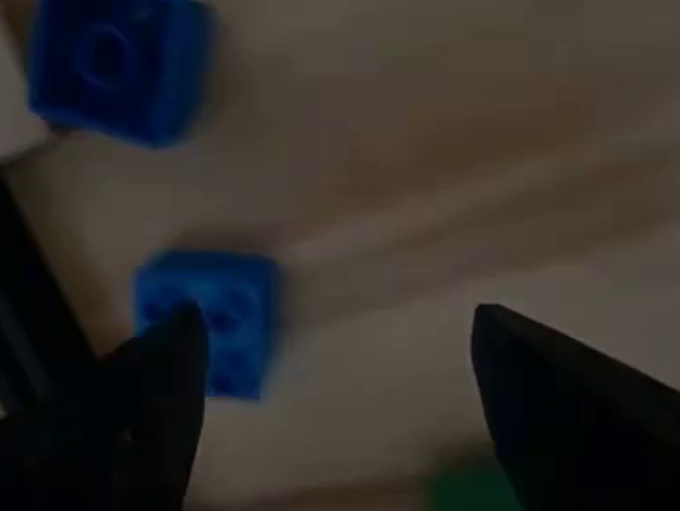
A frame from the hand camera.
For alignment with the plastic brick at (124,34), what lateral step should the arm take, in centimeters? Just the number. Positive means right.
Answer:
-4.6
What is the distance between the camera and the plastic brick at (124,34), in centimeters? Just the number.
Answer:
12.6
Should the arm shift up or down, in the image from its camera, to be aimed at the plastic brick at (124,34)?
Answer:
up
